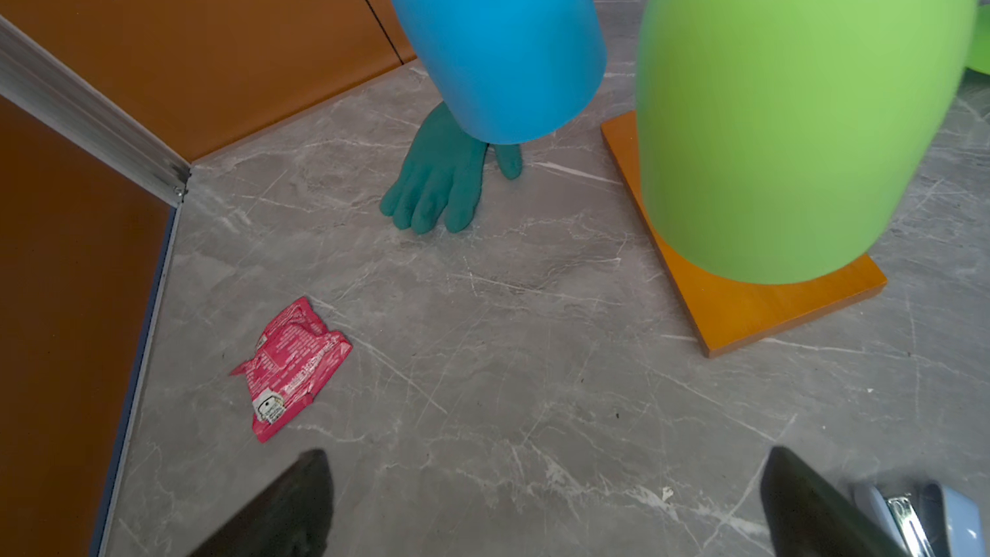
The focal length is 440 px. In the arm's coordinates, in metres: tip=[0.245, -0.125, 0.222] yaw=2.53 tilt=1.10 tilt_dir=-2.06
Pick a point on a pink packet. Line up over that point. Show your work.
Pink packet: pixel (299, 356)
Going straight down, the gripper lands at: (622, 530)
Gap right in the picture: about -0.250 m
Gap up in the picture: about 0.115 m
Picture right, in the arm's axes = (cos(yaw), sin(yaw)) = (cos(2.53), sin(2.53)) = (-0.819, 0.574)
Picture up, in the arm's axes = (-sin(yaw), cos(yaw)) = (-0.574, -0.819)
Move = gap right * picture right + gap up * picture up = -0.250 * (-0.819, 0.574) + 0.115 * (-0.574, -0.819) = (0.139, -0.238) m
New position = tip + move = (0.245, -0.125) + (0.139, -0.238) = (0.384, -0.363) m
Distance to move = sqrt(0.139^2 + (-0.238)^2) = 0.276 m
Lined up before moving (within 0.02 m)? 0.276 >= 0.02, so no
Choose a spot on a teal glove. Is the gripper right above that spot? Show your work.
Teal glove: pixel (443, 167)
Going straight down, the gripper lands at: (622, 530)
Gap right in the picture: about -0.143 m
Gap up in the picture: about 0.277 m
Picture right, in the arm's axes = (cos(yaw), sin(yaw)) = (cos(2.53), sin(2.53)) = (-0.819, 0.574)
Picture up, in the arm's axes = (-sin(yaw), cos(yaw)) = (-0.574, -0.819)
Move = gap right * picture right + gap up * picture up = -0.143 * (-0.819, 0.574) + 0.277 * (-0.574, -0.819) = (-0.042, -0.309) m
New position = tip + move = (0.245, -0.125) + (-0.042, -0.309) = (0.203, -0.434) m
Distance to move = sqrt((-0.042)^2 + (-0.309)^2) = 0.312 m
Lined up (within 0.02 m)? 0.312 >= 0.02, so no
